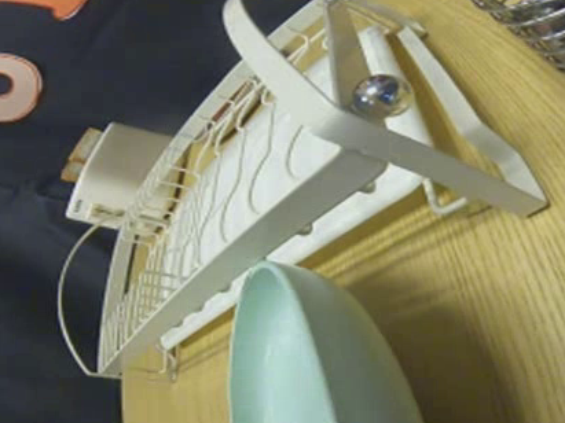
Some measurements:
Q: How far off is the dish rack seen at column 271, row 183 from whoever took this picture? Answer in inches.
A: 13.4 inches.
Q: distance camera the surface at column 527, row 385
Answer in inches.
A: 5.4 inches.
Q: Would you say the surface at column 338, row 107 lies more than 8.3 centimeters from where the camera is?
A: Yes.
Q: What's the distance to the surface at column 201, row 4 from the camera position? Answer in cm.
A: 64.8 centimeters.
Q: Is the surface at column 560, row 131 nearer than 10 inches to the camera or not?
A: Yes.
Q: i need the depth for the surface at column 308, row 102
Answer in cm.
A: 13.2 centimeters.
